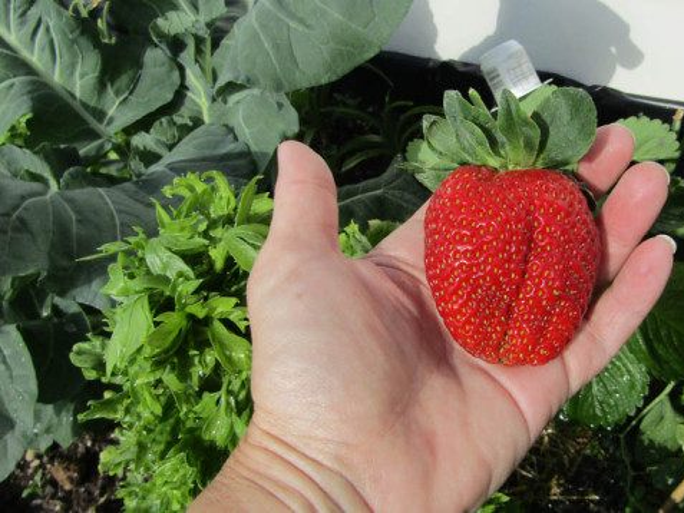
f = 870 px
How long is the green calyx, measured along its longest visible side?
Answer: roughly 2.3 inches
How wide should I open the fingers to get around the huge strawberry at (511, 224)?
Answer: roughly 2.0 inches
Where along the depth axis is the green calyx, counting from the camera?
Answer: roughly 10.1 inches
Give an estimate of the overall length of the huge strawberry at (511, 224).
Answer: roughly 3.2 inches
